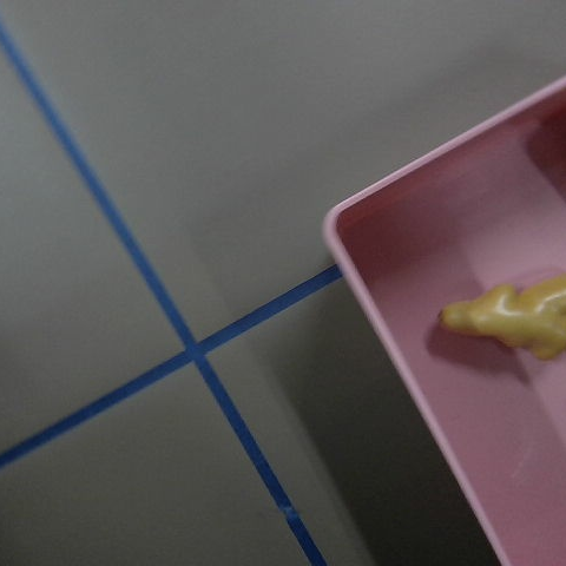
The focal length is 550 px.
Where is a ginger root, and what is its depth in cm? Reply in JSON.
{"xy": [541, 311], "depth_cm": 33.9}
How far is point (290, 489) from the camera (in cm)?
39.7
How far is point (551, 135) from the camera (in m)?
0.360
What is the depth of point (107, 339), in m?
0.400
